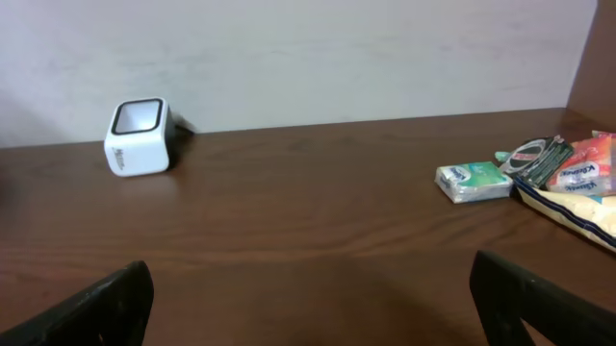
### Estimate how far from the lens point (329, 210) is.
approximately 0.389 m

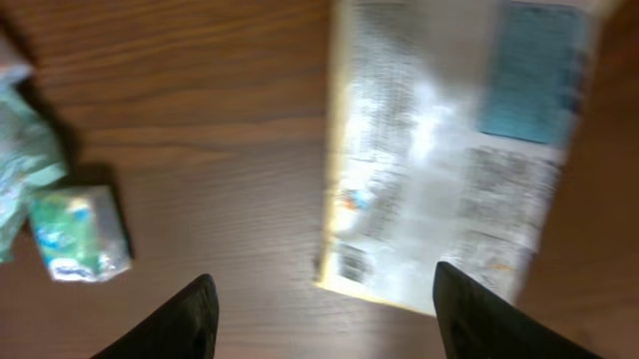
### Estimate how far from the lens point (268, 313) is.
approximately 0.274 m

